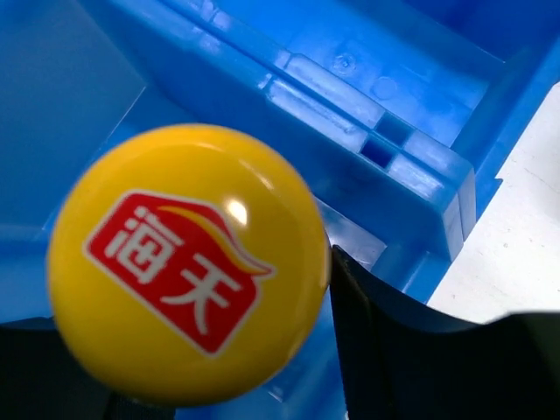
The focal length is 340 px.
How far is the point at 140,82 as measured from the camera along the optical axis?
0.770 ft

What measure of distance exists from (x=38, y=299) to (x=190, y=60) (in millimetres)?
133

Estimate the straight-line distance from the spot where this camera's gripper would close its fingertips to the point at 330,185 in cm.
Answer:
5.9

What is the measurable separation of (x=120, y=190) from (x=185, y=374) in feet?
0.132

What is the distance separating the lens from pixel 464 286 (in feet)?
0.748

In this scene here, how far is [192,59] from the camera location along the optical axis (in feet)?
0.464

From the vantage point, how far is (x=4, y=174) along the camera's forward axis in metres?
0.183

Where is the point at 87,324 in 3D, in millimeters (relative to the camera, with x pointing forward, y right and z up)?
(64, -36, -21)

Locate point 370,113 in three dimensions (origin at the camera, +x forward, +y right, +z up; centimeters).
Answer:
(12.7, 3.3, 3.8)

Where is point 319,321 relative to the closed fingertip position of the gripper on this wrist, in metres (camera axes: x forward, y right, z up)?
(0.075, 0.032, -0.053)

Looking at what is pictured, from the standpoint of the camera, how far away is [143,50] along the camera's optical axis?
6.74 inches

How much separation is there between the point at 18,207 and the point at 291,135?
17.4cm

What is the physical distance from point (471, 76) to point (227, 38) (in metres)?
0.190

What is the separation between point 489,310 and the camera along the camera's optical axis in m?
0.226

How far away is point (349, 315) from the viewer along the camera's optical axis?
0.275ft

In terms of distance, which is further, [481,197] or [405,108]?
[405,108]

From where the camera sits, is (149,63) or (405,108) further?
(405,108)

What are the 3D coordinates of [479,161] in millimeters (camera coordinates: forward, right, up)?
(184, 108, 29)

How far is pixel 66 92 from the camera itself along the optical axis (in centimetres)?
18.8

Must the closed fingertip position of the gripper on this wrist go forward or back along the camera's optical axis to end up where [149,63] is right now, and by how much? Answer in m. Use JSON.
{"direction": "forward", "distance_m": 0.038}

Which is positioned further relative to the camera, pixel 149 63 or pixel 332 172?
pixel 149 63

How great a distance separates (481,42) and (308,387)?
0.842ft

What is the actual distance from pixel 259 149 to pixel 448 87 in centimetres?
20.9

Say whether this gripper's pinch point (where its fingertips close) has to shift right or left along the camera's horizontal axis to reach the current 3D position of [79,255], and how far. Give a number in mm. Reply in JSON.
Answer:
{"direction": "left", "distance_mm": 35}

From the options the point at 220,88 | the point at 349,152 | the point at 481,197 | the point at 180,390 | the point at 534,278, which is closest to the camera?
the point at 180,390

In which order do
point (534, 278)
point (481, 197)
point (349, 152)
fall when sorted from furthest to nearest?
point (534, 278) → point (481, 197) → point (349, 152)

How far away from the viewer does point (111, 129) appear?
9.46 inches
